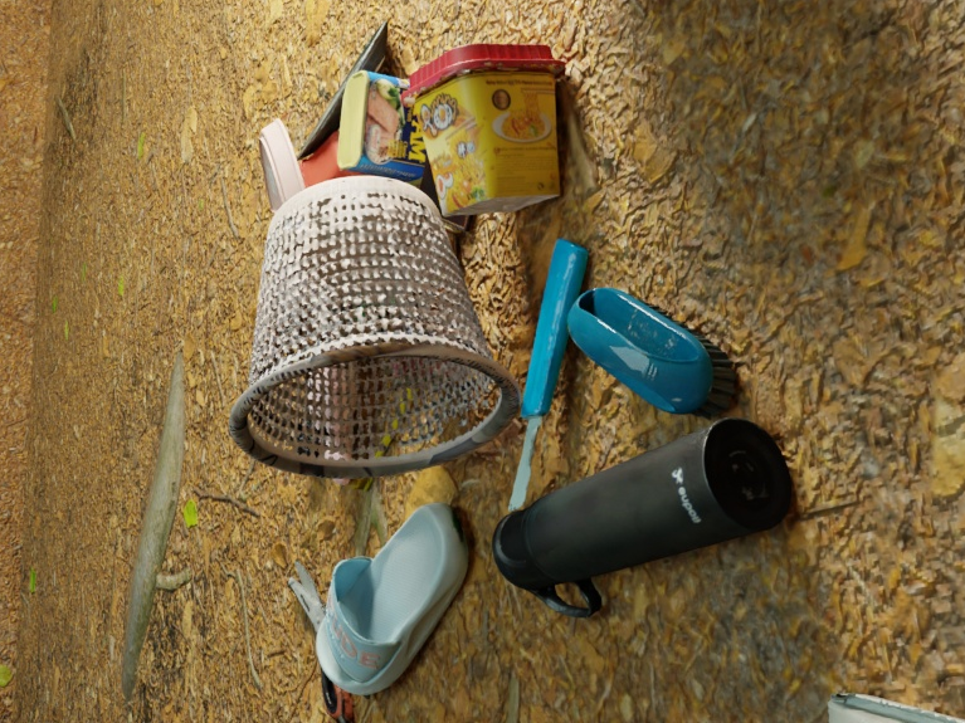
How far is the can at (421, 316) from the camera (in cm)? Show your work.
Opposite edges: (427, 218), (429, 393)
True size across the line of sight: about 16.1 cm
Size in the image = sqrt((429 - 427)^2 + (393 - 218)^2) = 175 px
Focal length: about 1150 px
Distance = focal length * true size / size in the image = 1150 * 16.1 / 175 = 105.8 cm
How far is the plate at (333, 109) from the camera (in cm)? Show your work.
Opposite edges: (387, 28), (298, 158)
True size across the line of sight: about 17.0 cm
Size in the image = sqrt((387 - 298)^2 + (158 - 28)^2) = 158 px
Distance = focal length * true size / size in the image = 1150 * 17.0 / 158 = 123.7 cm
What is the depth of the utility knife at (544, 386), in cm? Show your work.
Opposite edges: (573, 244), (508, 508)
True size across the line of sight: about 21.1 cm
Size in the image = sqrt((573 - 508)^2 + (508 - 244)^2) = 272 px
Distance = focal length * true size / size in the image = 1150 * 21.1 / 272 = 89.2 cm
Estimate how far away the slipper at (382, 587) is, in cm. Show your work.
Opposite edges: (448, 505), (329, 679)
True size across the line of sight: about 19.2 cm
Size in the image = sqrt((448 - 329)^2 + (679 - 505)^2) = 211 px
Distance = focal length * true size / size in the image = 1150 * 19.2 / 211 = 104.6 cm
